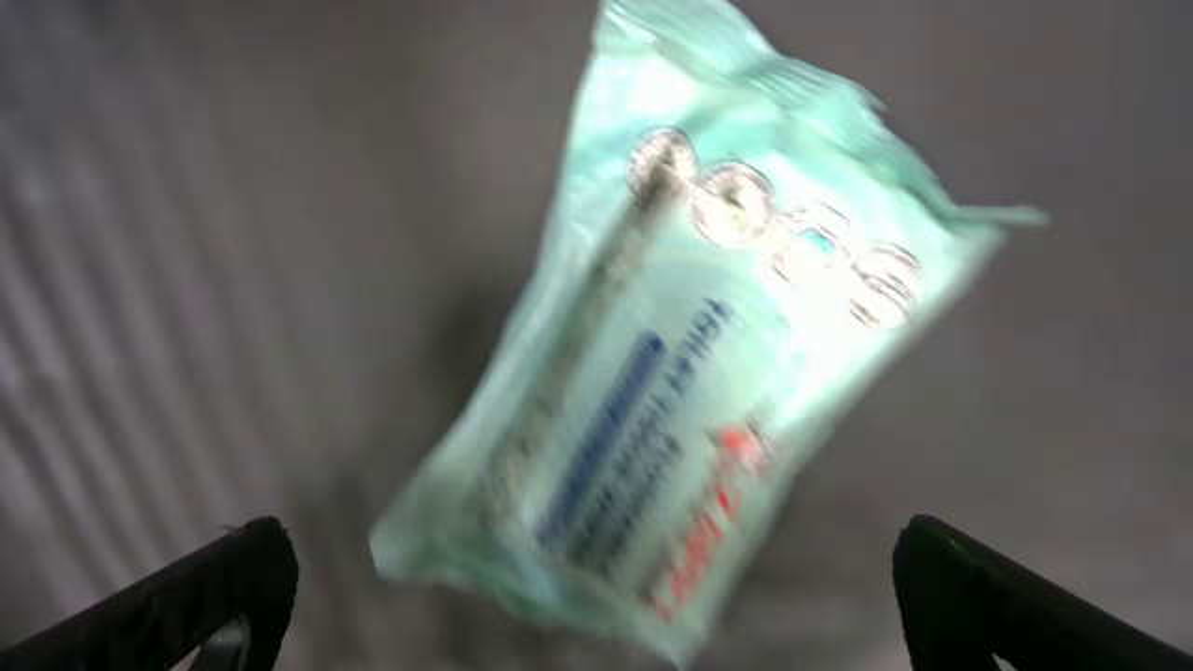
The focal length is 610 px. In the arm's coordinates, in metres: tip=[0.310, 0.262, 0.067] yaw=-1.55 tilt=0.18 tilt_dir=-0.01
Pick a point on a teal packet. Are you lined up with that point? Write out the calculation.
Teal packet: pixel (759, 250)
Where the gripper would land: (593, 443)
Gap right in the picture ≈ 0.034 m
Gap up in the picture ≈ 0.041 m
Picture right, in the arm's axes = (cos(yaw), sin(yaw)) = (cos(-1.55), sin(-1.55)) = (0.021, -1.000)
Picture up, in the arm's axes = (-sin(yaw), cos(yaw)) = (1.000, 0.021)
Move = gap right × picture right + gap up × picture up = 0.034 × (0.021, -1.000) + 0.041 × (1.000, 0.021) = (0.042, -0.033) m
Target = tip + move = (0.310, 0.262) + (0.042, -0.033) = (0.352, 0.229) m
Distance to move = √(0.042² + (-0.033)²) = 0.053 m
Lined up (within 0.02 m)? 0.053 ≥ 0.02, so no
